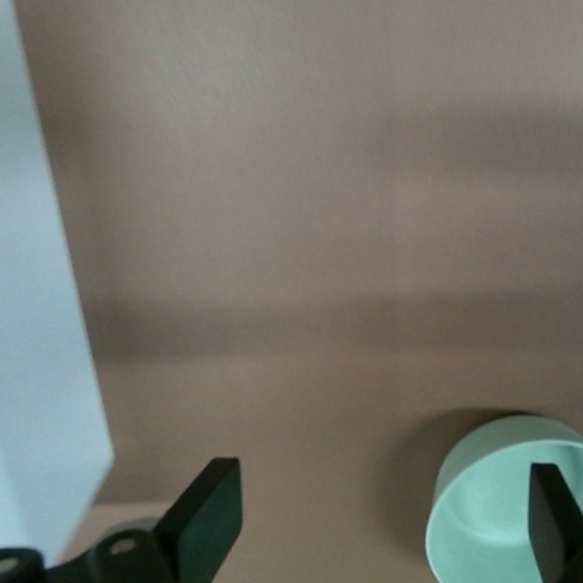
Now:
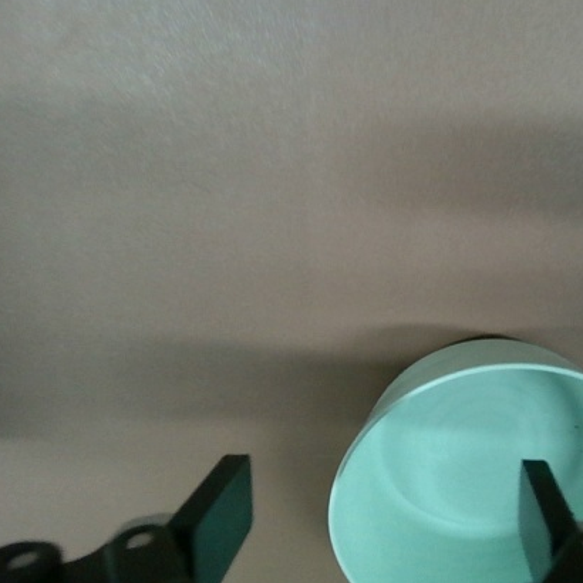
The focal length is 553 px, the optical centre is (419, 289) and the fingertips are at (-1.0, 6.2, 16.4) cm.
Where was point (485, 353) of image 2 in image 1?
[520, 428]
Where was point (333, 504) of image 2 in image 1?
[428, 540]
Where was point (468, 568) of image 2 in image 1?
[511, 568]
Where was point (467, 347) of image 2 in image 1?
[508, 423]
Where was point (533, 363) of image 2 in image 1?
[555, 438]
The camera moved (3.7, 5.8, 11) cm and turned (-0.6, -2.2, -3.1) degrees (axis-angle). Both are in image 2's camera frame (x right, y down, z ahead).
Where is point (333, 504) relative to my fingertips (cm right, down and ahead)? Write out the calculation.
In image 1: (428, 540)
Lens distortion: small
Without the rotation = (428, 540) rotated by (0.6, 2.2, 3.1) degrees = (436, 534)
Disparity in x = 436 - 333 = 103 px
Pixels from centre = 436 - 419 = 17 px
Depth = (focal length * move right - pixels from centre * move ahead) / disparity = (553 * 3.7 - 17 * 11) / 103 = (2046.1 - 187) / 103 = 1859.1 / 103 = 18.0 cm
Right of the camera = (x - centre x) * depth / focal length = (333 - 419) * 18.0 / 553 = -2.8 cm
Down from the camera = (y - centre y) * depth / focal length = (504 - 289) * 18.0 / 553 = 7.0 cm
From the fingertips = (right, down, depth) - fingertips = (-2.8, 7.0, 18.0) - (-1.0, 6.2, 16.4) = (-1.8, 0.8, 1.6) cm
Is that point where the fingertips would close? no
